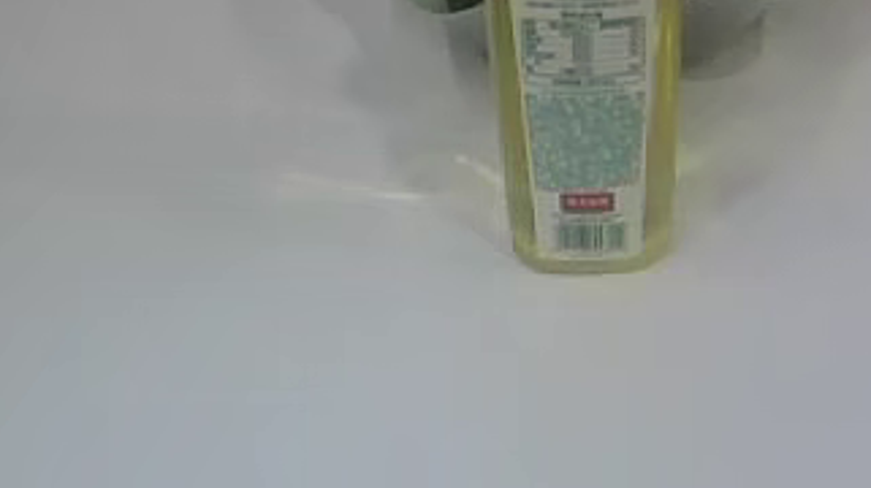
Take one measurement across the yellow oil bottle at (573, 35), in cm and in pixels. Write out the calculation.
Physical span ≈ 5.9 cm
Opposite edges: (489, 35), (679, 35)
Apparent span = 679 - 489 = 190 px
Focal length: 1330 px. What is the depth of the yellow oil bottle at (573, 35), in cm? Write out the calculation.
Depth = focal length * physical span / apparent span = 1330 * 5.9 / 190 = 41.3 cm
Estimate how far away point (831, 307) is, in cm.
47.6
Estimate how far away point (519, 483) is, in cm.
43.0
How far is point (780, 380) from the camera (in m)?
0.46
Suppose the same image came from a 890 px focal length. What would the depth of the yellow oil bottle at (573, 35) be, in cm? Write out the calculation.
Depth = focal length * physical span / apparent span = 890 * 5.9 / 190 = 27.6 cm
